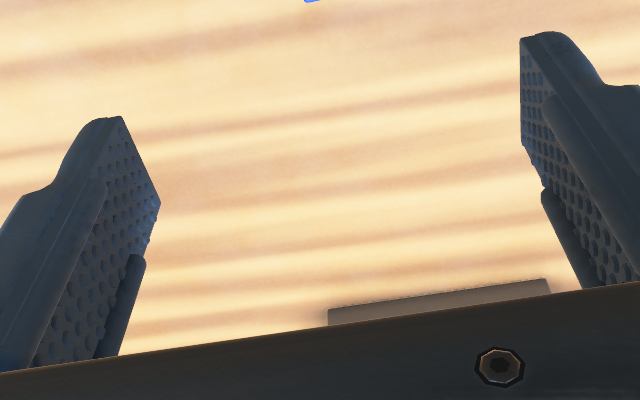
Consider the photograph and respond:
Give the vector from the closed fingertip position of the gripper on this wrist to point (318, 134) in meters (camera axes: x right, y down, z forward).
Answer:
(-0.002, -0.026, 0.260)

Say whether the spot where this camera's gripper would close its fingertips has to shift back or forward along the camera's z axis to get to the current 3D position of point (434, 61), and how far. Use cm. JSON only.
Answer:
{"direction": "forward", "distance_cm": 22.8}

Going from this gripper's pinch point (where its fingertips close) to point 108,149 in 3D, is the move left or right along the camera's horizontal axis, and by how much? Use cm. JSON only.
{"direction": "left", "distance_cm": 4.9}

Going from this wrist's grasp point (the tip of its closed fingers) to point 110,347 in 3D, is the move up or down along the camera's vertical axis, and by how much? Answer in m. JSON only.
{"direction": "down", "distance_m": 0.047}

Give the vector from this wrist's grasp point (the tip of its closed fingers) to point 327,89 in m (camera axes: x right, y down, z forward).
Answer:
(0.004, -0.052, 0.239)

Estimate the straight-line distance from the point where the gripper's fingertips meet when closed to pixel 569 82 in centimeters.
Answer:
5.8

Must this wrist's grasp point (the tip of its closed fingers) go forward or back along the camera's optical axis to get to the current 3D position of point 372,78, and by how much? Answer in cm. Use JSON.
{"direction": "forward", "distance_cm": 23.5}

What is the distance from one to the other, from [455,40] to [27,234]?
0.31 meters

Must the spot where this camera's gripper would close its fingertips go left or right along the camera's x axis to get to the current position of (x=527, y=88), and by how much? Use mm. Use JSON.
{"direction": "right", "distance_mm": 46}

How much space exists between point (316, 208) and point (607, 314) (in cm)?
38.9

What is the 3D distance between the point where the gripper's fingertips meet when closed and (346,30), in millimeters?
232

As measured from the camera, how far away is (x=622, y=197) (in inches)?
3.57

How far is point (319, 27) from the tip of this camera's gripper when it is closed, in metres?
0.23

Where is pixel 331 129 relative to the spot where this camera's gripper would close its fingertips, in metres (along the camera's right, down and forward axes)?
(0.007, -0.029, 0.257)

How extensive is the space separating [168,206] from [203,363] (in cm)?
39.3

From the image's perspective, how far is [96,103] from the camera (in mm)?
397

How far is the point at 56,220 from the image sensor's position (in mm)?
117

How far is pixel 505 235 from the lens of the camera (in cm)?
46.7

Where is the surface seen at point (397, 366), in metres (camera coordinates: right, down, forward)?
(0.008, 0.017, 0.063)

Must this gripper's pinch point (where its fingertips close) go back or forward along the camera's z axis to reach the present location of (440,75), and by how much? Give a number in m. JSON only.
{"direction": "forward", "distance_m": 0.234}
